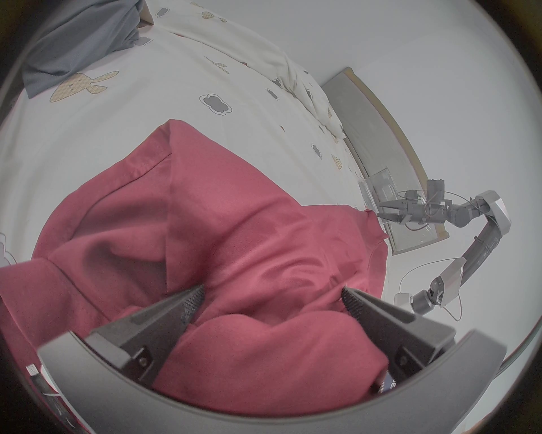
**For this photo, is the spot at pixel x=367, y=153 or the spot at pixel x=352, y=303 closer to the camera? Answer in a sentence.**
The nearer to the camera, of the spot at pixel x=367, y=153 and the spot at pixel x=352, y=303, is the spot at pixel x=352, y=303.

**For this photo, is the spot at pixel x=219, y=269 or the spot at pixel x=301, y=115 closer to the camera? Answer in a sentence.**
The nearer to the camera, of the spot at pixel x=219, y=269 and the spot at pixel x=301, y=115, is the spot at pixel x=219, y=269.

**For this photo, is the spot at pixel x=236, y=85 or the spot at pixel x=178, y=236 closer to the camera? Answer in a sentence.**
The nearer to the camera, of the spot at pixel x=236, y=85 and the spot at pixel x=178, y=236, is the spot at pixel x=178, y=236.

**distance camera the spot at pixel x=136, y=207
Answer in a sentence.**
The estimated depth of the spot at pixel x=136, y=207 from the camera is 0.059 metres.

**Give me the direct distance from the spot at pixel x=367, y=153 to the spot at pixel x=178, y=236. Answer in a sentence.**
The actual distance between the spot at pixel x=367, y=153 and the spot at pixel x=178, y=236 is close to 1.174 metres.

